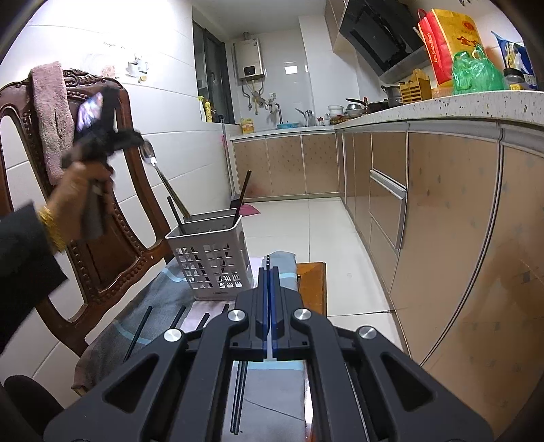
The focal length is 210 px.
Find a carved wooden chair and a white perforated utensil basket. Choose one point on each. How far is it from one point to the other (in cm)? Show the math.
Carved wooden chair: pixel (114, 220), depth ~ 36.4 cm
White perforated utensil basket: pixel (213, 258), depth ~ 36.4 cm
Gap across the image ~ 24.5 cm
Depth gap = 36.4 - 36.4 = 0.0 cm
Total distance = sqrt(gap across the image**2 + depth gap**2) = sqrt(24.5**2 + 0.0**2) = 24.5 cm
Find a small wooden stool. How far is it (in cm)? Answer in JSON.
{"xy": [311, 282], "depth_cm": 41.5}
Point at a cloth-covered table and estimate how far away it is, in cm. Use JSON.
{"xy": [163, 299], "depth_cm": 41.2}
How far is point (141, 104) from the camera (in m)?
0.854
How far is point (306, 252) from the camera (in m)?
1.317
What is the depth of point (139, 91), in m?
0.813
